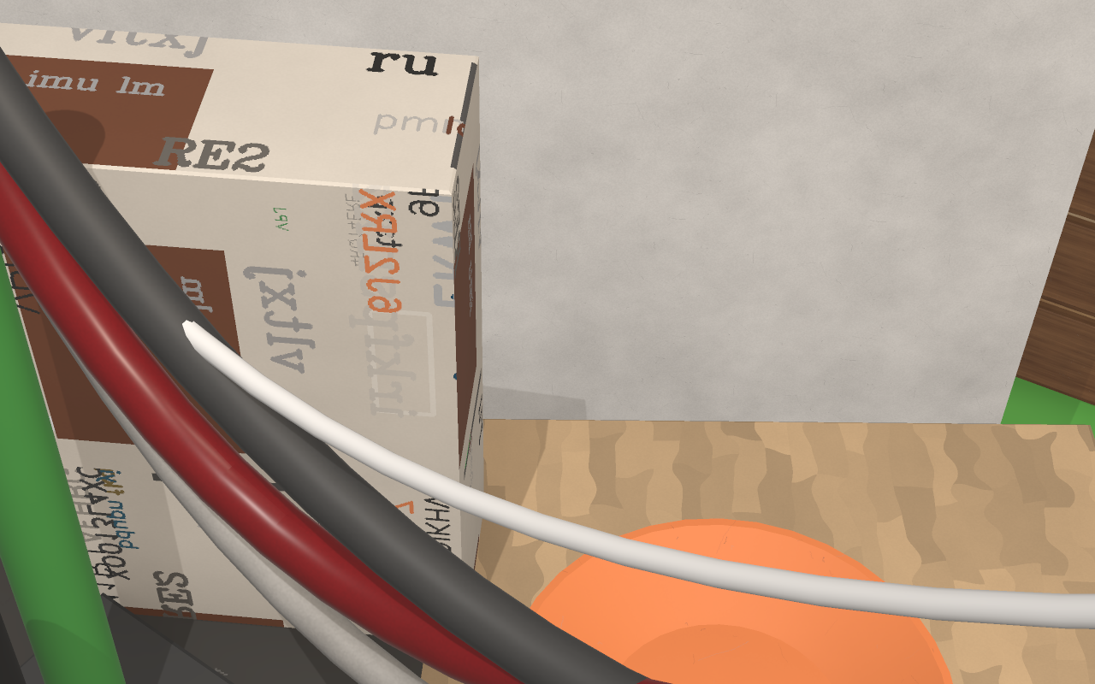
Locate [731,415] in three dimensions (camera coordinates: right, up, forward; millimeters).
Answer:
(93, -37, 849)

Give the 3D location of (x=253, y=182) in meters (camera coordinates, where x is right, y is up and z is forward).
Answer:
(-0.080, 0.043, 0.458)

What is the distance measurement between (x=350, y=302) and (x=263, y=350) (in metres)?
0.036

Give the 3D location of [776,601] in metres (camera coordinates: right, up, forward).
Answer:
(0.083, -0.094, 0.611)

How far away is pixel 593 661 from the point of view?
334 mm

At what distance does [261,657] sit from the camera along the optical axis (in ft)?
1.972

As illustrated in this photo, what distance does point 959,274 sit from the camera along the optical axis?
2.556 ft

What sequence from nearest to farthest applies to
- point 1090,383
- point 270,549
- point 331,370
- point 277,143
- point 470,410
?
point 270,549
point 277,143
point 331,370
point 470,410
point 1090,383

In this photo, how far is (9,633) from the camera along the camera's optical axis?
606 millimetres

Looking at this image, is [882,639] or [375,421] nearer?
[375,421]

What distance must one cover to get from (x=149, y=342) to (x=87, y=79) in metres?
0.162

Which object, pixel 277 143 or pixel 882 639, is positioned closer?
pixel 277 143

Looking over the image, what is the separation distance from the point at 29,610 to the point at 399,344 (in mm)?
132

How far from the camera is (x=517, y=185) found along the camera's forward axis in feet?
2.427

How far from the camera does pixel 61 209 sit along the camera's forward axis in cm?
34.4

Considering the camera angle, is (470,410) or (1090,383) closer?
(470,410)

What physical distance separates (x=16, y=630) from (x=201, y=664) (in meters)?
0.077

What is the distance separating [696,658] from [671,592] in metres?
0.026

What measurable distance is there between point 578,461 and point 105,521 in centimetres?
18.9

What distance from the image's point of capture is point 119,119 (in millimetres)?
473

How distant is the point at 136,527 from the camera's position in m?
0.574

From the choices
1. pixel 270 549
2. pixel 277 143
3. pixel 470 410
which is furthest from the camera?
pixel 470 410

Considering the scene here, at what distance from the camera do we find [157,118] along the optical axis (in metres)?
0.474
